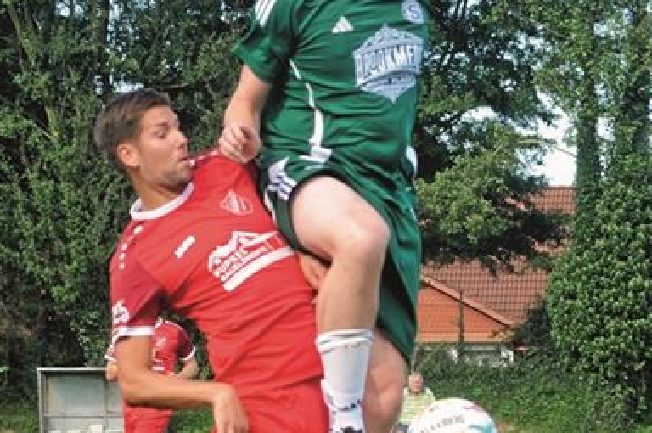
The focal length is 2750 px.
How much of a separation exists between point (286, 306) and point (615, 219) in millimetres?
51483

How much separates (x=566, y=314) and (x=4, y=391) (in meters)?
13.5

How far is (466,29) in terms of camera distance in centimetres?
6885

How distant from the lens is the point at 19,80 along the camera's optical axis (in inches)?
2561

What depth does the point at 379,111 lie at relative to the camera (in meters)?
8.48

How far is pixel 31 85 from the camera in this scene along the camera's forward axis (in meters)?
65.0

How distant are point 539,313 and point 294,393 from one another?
57546 mm

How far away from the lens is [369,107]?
8.45 metres

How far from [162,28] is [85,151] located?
4016 mm

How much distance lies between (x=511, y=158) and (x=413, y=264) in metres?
55.5

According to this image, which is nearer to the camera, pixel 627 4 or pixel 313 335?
pixel 313 335

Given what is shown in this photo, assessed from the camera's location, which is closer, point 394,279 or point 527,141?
point 394,279

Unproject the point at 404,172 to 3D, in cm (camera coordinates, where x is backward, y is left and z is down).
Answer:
(-886, -25, -14)

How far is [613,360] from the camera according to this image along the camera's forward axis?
58.4 m

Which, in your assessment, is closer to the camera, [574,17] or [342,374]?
[342,374]

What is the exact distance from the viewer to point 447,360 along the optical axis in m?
62.5

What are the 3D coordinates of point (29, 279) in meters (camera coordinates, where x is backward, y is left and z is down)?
(-65.79, 7.09, 1.50)

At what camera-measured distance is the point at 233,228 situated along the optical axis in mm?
8655

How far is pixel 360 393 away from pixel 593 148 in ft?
178

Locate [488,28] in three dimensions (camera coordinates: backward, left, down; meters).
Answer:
(-68.45, -4.04, -4.69)

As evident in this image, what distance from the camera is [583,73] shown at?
205ft
